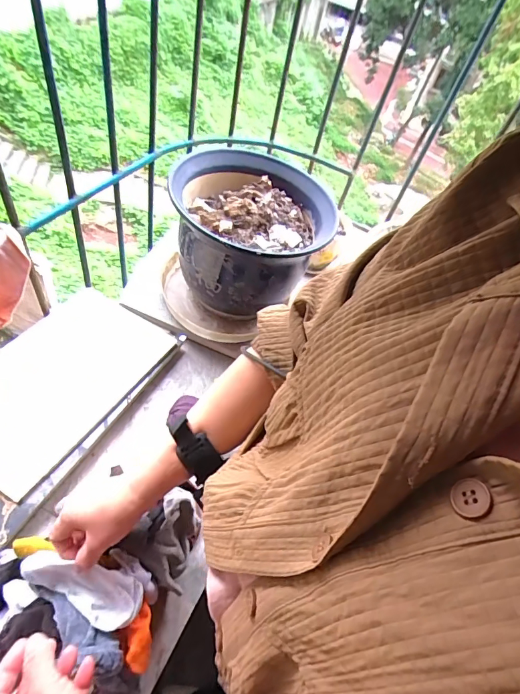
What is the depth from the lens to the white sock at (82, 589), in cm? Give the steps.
Edge pixels: (20, 568), (150, 578)
Actual size across the view: about 14.3 cm
Size in the image = sqrt((150 - 20)^2 + (578 - 568)^2) = 130 px
Focal length: about 400 px
Depth = focal length * actual size / size in the image = 400 * 14.3 / 130 = 44.0 cm
